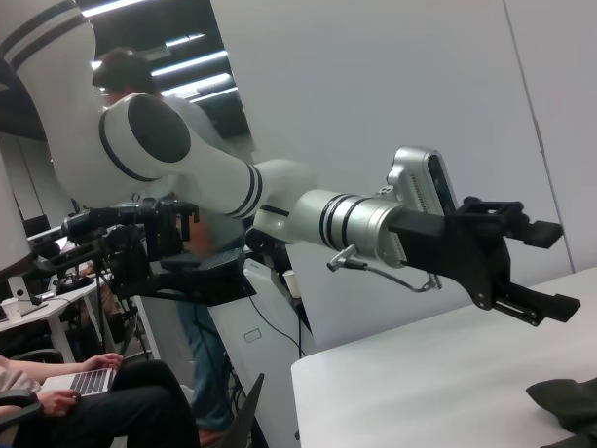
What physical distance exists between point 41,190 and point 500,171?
5.508m

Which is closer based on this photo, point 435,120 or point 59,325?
point 435,120

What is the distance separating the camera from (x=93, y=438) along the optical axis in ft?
5.835

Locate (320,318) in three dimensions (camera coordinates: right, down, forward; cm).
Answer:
(3.4, 14.4, 89.1)

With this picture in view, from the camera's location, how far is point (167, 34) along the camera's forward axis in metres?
5.768

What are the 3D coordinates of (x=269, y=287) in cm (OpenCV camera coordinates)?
(-9.0, 19.7, 181.6)

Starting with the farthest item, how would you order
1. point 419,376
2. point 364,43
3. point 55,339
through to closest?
point 55,339 > point 364,43 > point 419,376

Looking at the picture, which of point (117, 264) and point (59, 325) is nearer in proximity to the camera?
point (117, 264)

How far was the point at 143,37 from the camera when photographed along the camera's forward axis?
5.752m

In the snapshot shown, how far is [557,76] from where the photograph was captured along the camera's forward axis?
33.86 inches

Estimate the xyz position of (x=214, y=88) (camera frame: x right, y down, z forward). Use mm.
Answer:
(-836, -1358, 5926)

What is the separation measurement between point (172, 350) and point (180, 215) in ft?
5.608

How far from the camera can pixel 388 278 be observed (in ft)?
2.886

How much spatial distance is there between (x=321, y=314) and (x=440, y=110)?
349mm

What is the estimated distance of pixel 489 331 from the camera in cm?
73.3

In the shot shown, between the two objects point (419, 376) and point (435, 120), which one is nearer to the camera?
point (419, 376)

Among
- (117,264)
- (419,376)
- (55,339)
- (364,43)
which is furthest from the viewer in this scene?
(55,339)

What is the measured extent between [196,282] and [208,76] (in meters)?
4.440

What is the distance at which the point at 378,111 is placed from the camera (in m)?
0.861

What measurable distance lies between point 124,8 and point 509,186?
498.3 cm

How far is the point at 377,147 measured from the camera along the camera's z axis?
2.842ft

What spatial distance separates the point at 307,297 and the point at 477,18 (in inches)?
18.71

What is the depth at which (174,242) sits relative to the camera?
2047 mm
